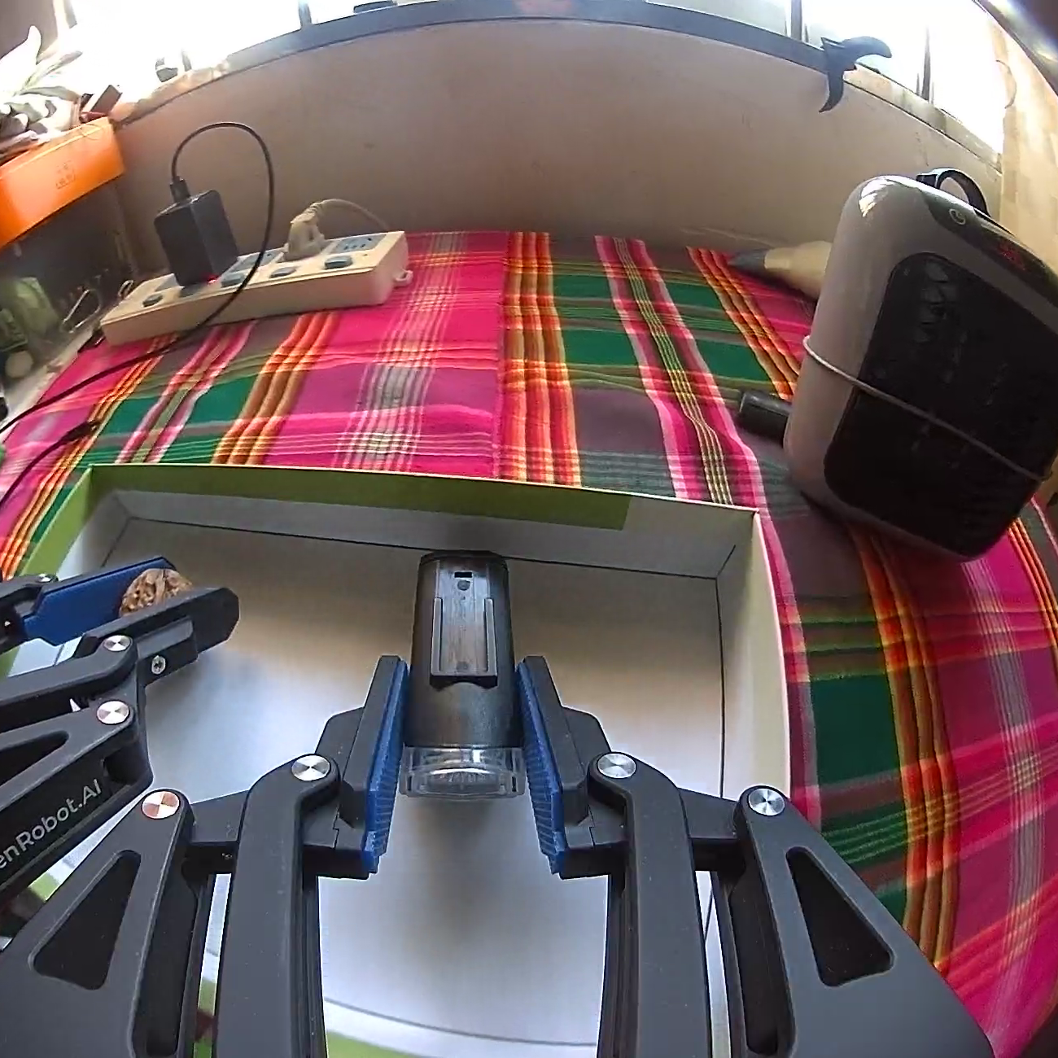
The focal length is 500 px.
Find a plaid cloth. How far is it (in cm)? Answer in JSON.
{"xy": [629, 339], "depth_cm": 23.5}
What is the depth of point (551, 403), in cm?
20.4
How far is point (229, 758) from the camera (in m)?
0.127
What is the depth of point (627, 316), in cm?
25.1
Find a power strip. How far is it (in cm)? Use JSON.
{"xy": [358, 269], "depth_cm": 26.3}
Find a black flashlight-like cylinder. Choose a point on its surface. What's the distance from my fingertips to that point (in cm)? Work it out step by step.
Where the fingertips would meet: pixel (460, 683), depth ≈ 12.9 cm
Black flashlight-like cylinder: pixel (461, 710), depth ≈ 10.9 cm
Ahead = object depth − fingertip depth = 10.9 − 12.9 = -2.0 cm
Right of the fingertips ≈ 0.0 cm
Down from the fingertips ≈ 0.1 cm
Total distance = √(ahead² + right² + down²) = √((-2.0)² + 0.0² + 0.1²) = 2.0 cm
